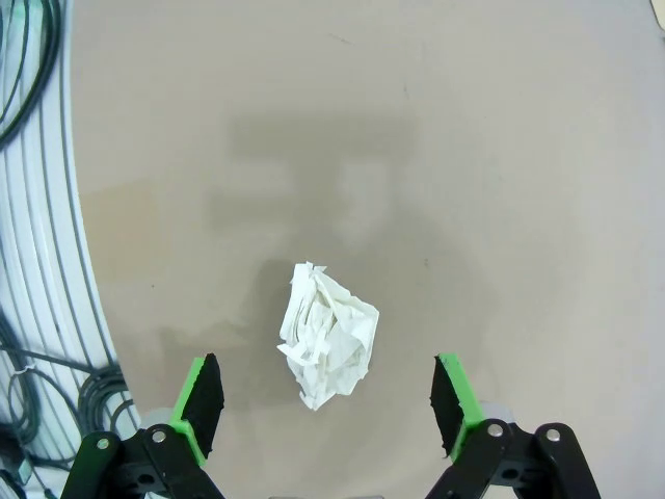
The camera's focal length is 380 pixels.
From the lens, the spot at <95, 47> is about one hundred thirty-six millimetres away.
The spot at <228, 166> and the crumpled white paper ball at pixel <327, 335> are eighty-one millimetres apart.
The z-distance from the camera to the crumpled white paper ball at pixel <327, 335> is one hundred forty-six millimetres.
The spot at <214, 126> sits one hundred forty-seven millimetres from the camera.
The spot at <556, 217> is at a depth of one hundred sixty millimetres.
